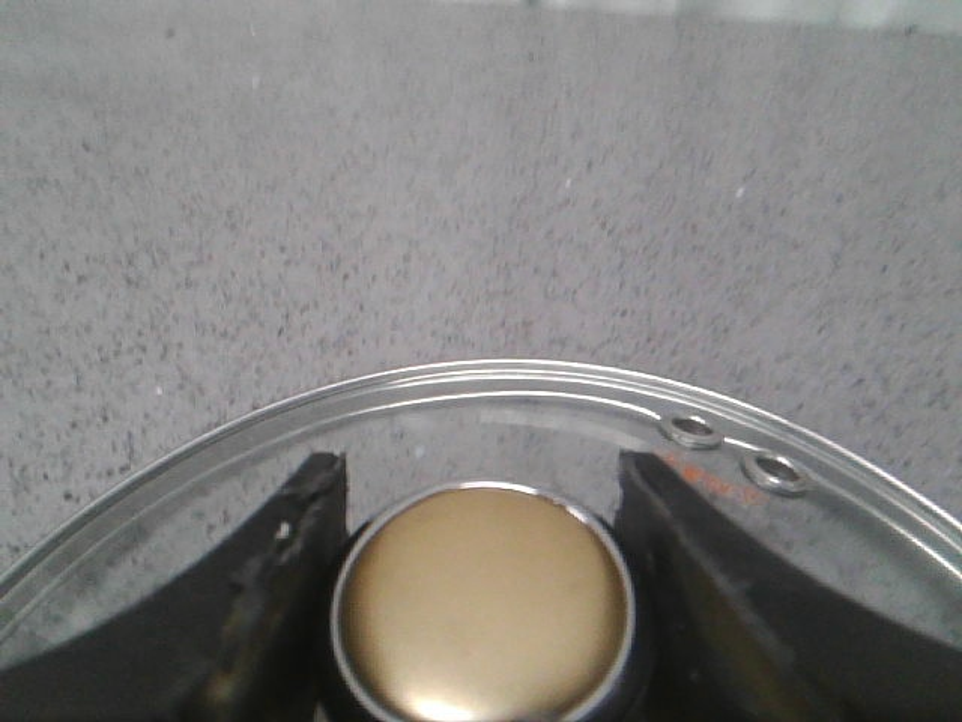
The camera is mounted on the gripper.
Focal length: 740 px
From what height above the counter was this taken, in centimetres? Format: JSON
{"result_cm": 17.8}
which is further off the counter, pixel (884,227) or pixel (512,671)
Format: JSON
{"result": "pixel (512,671)"}
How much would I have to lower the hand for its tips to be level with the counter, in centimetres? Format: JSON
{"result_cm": 7.4}
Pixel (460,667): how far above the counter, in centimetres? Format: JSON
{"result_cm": 8.9}
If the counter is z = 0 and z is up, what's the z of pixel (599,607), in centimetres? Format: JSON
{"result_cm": 8.8}
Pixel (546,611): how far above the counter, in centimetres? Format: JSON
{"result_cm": 8.8}
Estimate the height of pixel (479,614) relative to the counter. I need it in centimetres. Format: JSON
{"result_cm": 8.8}
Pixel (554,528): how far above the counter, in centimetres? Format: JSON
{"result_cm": 8.7}
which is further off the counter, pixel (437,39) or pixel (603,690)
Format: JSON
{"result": "pixel (603,690)"}
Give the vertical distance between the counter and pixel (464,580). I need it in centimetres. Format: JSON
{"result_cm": 8.8}
